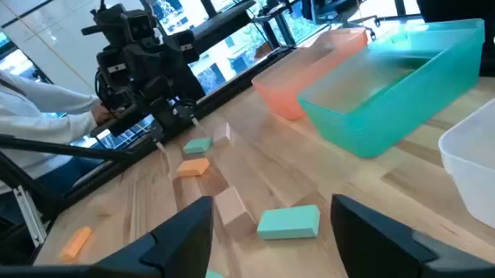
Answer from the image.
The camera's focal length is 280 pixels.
Would the tan block located at (238, 221) have a bigger row number than the orange block located at (193, 167) in an image array where row 0 is the top?
A. no
B. yes
B
If the tan block located at (238, 221) and the orange block located at (193, 167) swapped places, would the tan block located at (238, 221) look smaller to the camera afterward?
A. no
B. yes
B
Would a stick that only spans the distance from the camera to the tan block located at (238, 221) be long enough to touch the orange block located at (193, 167) from the camera?
A. yes
B. no
B
